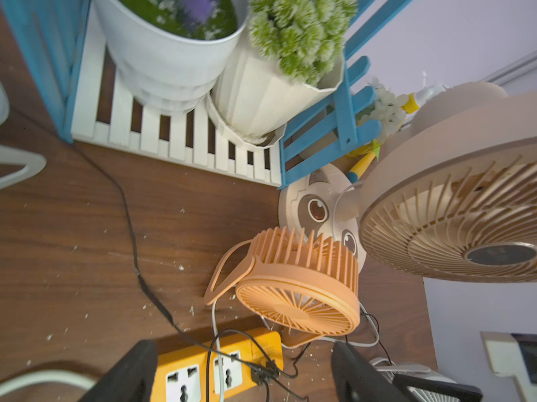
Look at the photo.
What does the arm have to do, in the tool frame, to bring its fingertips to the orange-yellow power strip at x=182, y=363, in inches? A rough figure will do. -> Shift 2 inches left, 5 inches down and 3 inches forward.
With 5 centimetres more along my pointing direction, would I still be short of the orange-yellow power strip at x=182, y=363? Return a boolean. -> True
